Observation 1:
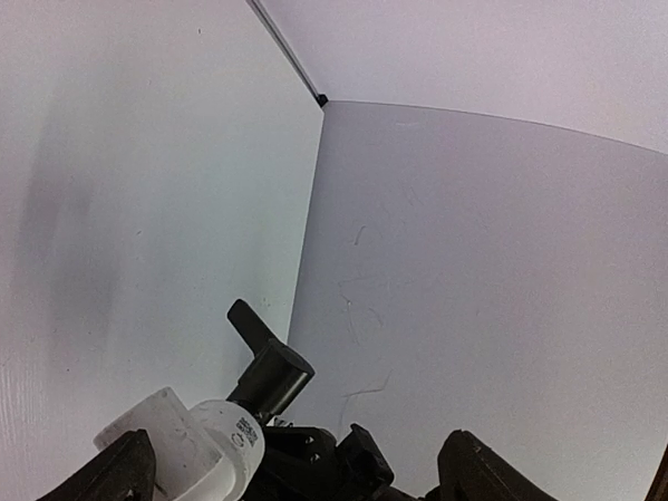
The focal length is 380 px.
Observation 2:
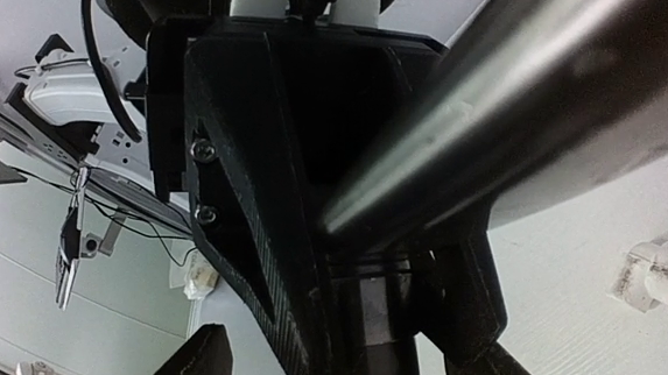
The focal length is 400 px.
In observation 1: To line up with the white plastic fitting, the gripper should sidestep left.
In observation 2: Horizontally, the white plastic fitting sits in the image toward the right.
